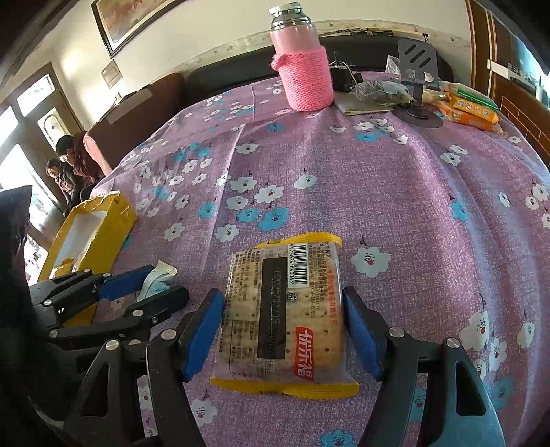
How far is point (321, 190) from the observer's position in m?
0.17

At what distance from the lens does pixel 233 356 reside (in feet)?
0.30

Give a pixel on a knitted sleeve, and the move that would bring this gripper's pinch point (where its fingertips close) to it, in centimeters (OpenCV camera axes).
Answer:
[304, 69], offset (3.3, -27.3, 10.0)

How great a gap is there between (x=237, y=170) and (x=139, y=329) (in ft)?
0.60

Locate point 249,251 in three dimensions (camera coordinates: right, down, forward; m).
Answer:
(-0.018, 0.009, 0.124)

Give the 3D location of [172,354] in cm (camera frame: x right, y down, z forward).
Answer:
(-4.0, 4.4, 6.2)

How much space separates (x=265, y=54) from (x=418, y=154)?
1413 mm

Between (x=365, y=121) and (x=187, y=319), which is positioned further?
(x=365, y=121)

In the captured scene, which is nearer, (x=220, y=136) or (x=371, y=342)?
(x=371, y=342)

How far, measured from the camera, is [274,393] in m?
0.08

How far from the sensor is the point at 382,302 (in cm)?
11.2

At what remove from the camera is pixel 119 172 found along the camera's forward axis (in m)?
0.35

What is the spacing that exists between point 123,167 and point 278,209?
425 millimetres

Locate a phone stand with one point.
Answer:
(417, 69)

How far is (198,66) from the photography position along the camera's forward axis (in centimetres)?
124.9

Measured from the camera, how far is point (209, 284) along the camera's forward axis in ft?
0.48

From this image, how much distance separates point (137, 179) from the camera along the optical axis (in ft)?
0.92

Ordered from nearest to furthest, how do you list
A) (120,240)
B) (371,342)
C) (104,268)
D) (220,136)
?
1. (371,342)
2. (104,268)
3. (120,240)
4. (220,136)

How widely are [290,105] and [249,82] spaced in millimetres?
1210

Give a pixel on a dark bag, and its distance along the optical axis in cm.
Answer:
[382,91], 23.3 cm
